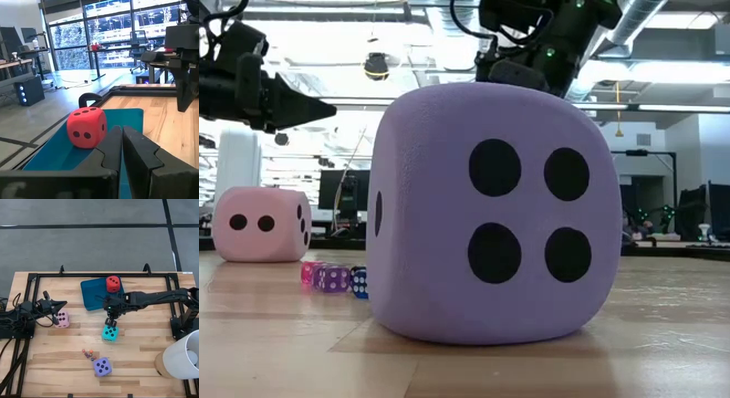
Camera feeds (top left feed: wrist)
(1) How wide is the red die at (87, 127), for grasping purposes?
Solution: approx. 99 millimeters
(2) What's the depth of the tray at (130, 117) in this frame?
Solution: approx. 461 millimeters
(3) Quick one: depth of the red die at (87, 127)?
Solution: approx. 405 millimeters
